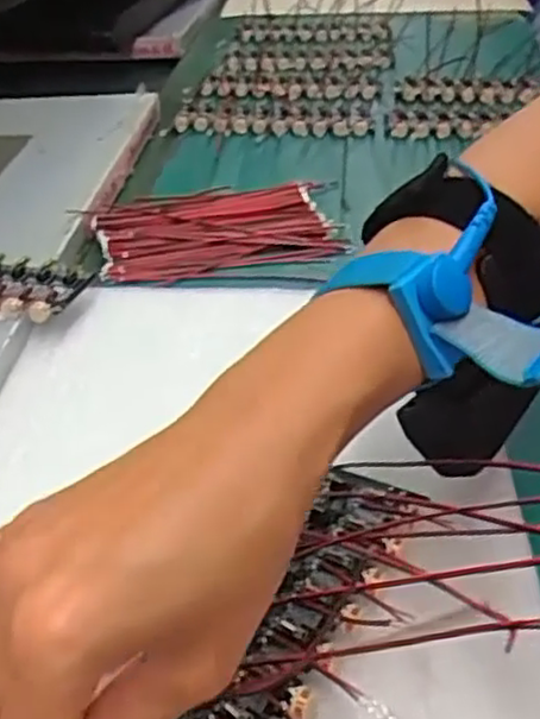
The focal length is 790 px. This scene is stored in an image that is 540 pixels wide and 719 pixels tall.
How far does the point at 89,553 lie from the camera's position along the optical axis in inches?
7.10

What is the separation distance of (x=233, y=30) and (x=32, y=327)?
1.929 ft

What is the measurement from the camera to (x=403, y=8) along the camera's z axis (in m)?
0.84

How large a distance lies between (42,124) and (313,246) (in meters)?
0.27

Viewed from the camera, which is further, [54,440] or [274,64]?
[274,64]

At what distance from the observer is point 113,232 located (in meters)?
0.47

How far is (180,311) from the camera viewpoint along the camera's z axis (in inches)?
15.91

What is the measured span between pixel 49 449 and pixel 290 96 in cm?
44.7

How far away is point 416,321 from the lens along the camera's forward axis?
0.22 m

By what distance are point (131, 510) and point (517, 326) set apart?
4.52 inches

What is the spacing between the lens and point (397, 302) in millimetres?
222

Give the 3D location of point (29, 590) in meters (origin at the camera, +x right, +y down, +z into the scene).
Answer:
(-0.054, 0.052, 0.178)

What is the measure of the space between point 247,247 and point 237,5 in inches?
23.93

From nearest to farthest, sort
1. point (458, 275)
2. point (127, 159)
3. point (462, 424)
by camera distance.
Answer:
point (458, 275)
point (462, 424)
point (127, 159)

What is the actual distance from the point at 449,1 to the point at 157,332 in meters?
0.67

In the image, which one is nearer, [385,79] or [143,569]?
[143,569]

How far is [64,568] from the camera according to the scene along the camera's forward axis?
0.18 metres

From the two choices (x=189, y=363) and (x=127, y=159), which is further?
(x=127, y=159)

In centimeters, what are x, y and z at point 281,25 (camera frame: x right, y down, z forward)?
(1.2, -36.8, 85.3)

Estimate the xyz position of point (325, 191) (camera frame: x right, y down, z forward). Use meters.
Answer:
(0.037, -0.114, 0.532)

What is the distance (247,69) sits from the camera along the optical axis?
0.74 meters

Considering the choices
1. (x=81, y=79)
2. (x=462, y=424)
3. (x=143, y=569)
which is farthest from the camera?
(x=81, y=79)

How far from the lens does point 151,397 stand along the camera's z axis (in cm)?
35.3
